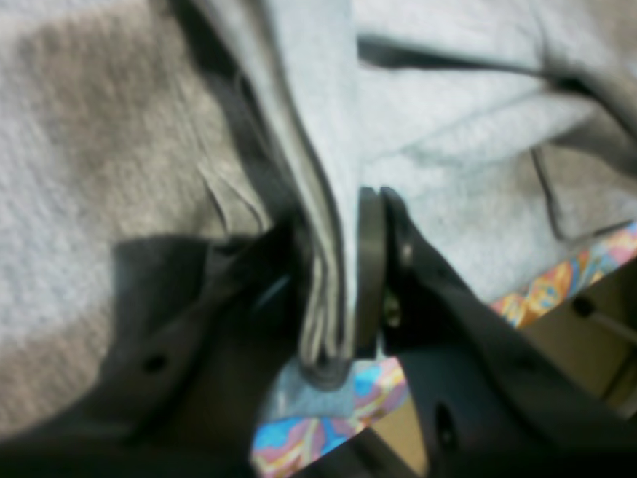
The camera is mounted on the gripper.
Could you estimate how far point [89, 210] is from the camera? 13.6 cm.
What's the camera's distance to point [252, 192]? 13.4 cm.
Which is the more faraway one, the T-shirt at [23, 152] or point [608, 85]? Point [608, 85].
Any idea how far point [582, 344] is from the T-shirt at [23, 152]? 152.8 cm.
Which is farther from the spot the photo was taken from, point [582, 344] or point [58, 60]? Point [582, 344].
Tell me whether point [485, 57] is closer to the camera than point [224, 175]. No.
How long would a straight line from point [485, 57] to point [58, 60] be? 15.5 cm.
